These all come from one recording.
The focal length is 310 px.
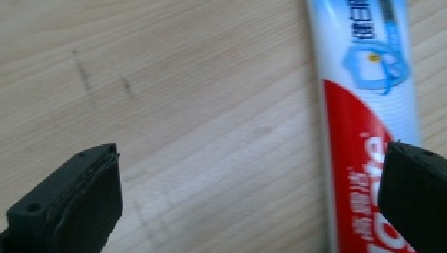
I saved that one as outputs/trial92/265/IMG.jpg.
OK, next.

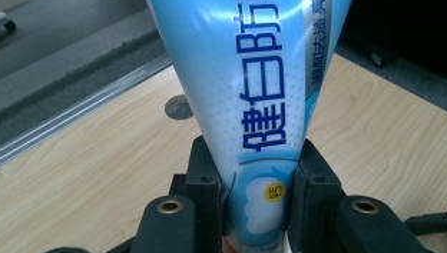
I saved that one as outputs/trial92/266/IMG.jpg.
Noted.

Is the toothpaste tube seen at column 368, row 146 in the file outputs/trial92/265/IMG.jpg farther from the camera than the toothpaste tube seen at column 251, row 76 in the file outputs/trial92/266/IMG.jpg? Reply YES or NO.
YES

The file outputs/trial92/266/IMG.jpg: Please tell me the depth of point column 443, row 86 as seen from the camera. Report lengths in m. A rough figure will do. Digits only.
1.30

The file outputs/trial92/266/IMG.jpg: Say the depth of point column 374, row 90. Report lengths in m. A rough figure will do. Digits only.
0.45

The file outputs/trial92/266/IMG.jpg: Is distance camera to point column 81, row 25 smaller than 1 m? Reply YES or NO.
NO

